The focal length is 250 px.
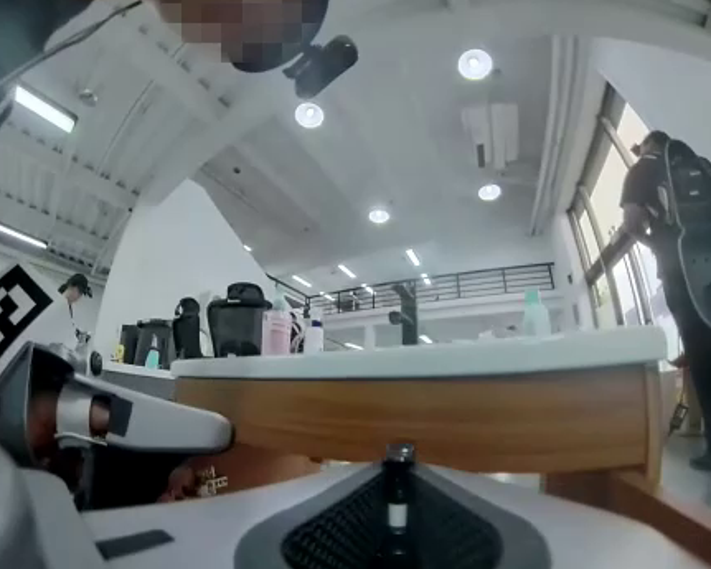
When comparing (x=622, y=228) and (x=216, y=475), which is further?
(x=622, y=228)

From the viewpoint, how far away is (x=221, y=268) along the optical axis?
4.335m

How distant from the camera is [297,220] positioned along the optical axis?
26.371ft

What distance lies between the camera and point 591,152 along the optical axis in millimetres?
3176

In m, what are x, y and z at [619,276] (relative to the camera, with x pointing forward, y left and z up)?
(2.682, -4.155, 0.394)

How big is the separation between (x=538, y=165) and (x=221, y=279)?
6928 mm

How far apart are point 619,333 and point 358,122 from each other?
6.030m

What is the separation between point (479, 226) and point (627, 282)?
460.3 centimetres

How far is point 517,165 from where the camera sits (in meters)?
4.925

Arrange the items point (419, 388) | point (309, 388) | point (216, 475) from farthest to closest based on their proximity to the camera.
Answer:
point (216, 475)
point (309, 388)
point (419, 388)

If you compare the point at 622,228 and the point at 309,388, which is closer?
the point at 309,388

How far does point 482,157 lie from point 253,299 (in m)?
4.694

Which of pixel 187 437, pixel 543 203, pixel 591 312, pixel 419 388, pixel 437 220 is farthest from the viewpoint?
pixel 437 220

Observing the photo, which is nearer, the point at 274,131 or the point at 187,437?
the point at 187,437

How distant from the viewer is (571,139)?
3.255 metres

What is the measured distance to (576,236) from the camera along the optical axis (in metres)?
4.232

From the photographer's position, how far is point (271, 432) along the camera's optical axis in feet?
0.702

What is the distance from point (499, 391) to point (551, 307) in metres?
6.521

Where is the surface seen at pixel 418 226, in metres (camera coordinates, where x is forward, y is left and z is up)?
(7.417, -1.842, 1.791)

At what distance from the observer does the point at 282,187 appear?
696.4 centimetres

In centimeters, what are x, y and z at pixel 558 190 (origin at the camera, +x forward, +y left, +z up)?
(432.1, -424.8, 231.3)

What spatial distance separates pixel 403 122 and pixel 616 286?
5.092 metres

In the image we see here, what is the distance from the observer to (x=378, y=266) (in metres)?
8.327
